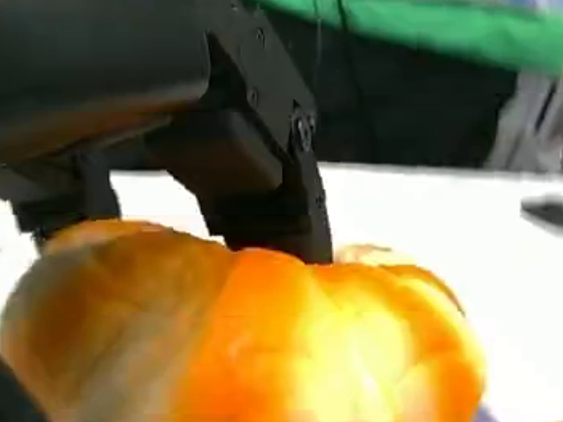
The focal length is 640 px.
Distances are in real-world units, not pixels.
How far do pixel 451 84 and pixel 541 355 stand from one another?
621mm

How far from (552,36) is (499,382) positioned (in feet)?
2.352

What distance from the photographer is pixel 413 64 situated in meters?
0.882

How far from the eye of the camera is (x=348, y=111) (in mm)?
884

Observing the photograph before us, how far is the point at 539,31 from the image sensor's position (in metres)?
0.909

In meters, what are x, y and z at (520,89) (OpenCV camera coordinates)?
(0.340, -0.173, 0.959)

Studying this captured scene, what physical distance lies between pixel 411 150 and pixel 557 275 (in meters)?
0.510

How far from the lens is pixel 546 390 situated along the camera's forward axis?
329mm

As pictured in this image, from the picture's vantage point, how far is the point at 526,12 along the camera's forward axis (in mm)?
938

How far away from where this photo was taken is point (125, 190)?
1.489ft

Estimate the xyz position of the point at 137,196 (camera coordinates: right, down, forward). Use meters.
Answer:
(-0.104, -0.010, 0.449)

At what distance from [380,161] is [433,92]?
117mm

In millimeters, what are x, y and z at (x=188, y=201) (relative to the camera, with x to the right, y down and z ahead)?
(-68, -7, 459)

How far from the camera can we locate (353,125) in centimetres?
89.6

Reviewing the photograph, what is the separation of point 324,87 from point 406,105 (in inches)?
5.06

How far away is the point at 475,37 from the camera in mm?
880

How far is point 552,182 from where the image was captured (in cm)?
63.6
